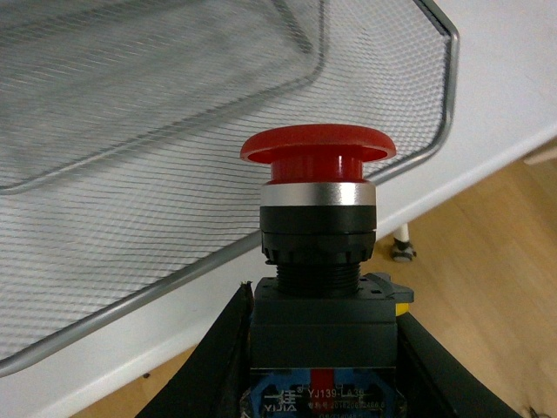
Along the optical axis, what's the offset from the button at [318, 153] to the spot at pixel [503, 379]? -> about 84.9 cm
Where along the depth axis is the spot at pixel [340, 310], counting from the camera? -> about 7.6 cm
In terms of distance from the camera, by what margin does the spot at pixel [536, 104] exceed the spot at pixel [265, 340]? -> about 24.5 cm
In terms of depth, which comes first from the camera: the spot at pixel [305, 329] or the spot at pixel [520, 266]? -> the spot at pixel [305, 329]
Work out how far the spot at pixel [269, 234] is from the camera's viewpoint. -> about 8.3 cm
